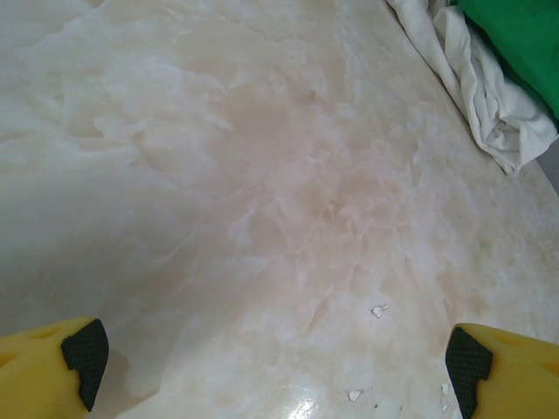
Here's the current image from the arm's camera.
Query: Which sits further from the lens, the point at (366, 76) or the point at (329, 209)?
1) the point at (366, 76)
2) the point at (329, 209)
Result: 1)
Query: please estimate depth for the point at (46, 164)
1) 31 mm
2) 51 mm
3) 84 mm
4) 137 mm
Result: 4)
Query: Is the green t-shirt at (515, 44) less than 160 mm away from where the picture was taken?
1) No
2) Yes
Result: 1)
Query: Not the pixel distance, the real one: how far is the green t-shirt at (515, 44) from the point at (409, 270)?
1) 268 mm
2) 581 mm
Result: 1)
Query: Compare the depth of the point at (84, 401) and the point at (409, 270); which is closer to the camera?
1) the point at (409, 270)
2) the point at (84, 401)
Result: 2)
